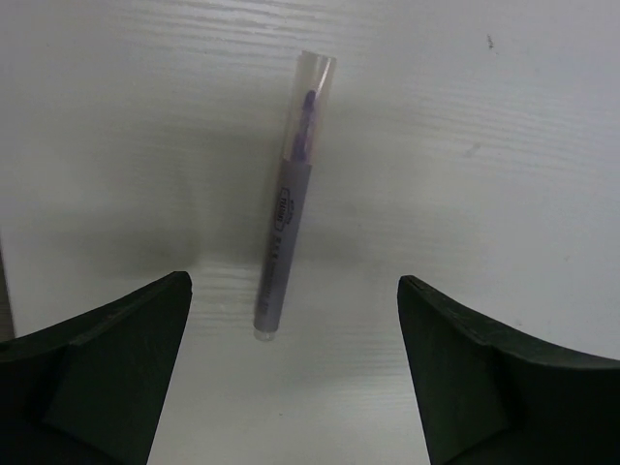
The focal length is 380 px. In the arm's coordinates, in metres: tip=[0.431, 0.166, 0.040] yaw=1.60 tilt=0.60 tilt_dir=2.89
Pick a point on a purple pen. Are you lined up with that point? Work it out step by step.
Purple pen: pixel (315, 68)
Where the gripper would land if it went straight down: (286, 266)
Error right in the picture: about 0.012 m
Error up in the picture: about 0.079 m
Picture right, in the arm's axes = (cos(yaw), sin(yaw)) = (cos(1.60), sin(1.60)) = (-0.029, 1.000)
Picture up, in the arm's axes = (-sin(yaw), cos(yaw)) = (-1.000, -0.029)
Move = error right * picture right + error up * picture up = 0.012 * (-0.029, 1.000) + 0.079 * (-1.000, -0.029) = (-0.079, 0.010) m
Target = tip + move = (0.431, 0.166) + (-0.079, 0.010) = (0.352, 0.176) m
Distance to move = sqrt((-0.079)^2 + 0.010^2) = 0.080 m
Lined up (within 0.02 m)? 0.080 >= 0.02, so no
